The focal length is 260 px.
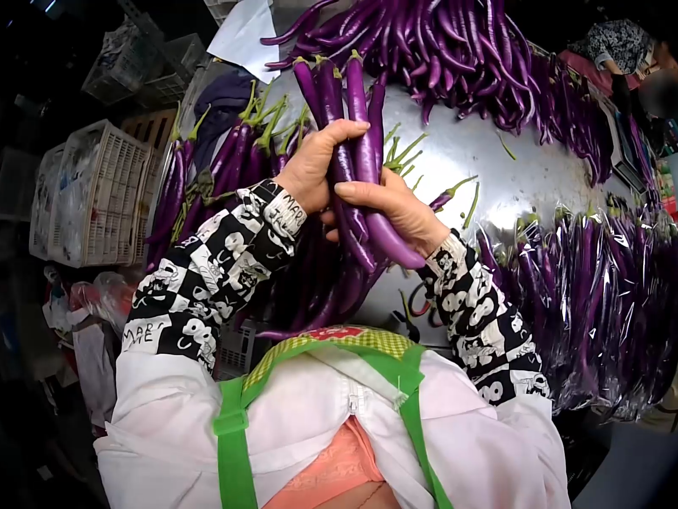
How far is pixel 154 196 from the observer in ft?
1.75

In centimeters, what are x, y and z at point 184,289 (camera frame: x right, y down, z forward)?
(-16.2, 3.7, 23.8)

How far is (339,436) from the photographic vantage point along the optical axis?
0.17m

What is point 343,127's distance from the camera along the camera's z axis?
0.24 m

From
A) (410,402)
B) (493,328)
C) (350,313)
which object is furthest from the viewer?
(350,313)

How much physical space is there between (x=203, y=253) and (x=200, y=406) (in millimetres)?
151

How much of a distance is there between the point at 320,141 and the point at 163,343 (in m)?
0.25

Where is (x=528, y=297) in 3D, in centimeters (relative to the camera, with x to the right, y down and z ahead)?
(39.0, 8.8, 42.7)

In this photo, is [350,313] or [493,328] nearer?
[493,328]

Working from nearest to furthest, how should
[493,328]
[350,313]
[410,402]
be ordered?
[410,402] → [493,328] → [350,313]

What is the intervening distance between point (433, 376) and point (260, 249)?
0.714 feet

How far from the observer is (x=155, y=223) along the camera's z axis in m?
0.53

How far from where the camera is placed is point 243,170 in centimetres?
45.9

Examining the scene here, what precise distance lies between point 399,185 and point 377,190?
0.151 ft

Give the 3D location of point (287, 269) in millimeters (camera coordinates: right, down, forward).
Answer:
(-88, 25, 439)

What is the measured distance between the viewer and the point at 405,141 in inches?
21.13

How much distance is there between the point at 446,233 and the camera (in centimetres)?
26.7

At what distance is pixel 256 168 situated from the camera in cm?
44.1

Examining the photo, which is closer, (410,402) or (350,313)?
(410,402)

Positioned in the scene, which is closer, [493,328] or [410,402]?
[410,402]

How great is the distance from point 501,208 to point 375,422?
56.7 centimetres

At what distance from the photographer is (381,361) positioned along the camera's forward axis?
0.701ft

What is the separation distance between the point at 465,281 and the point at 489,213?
1.186 feet
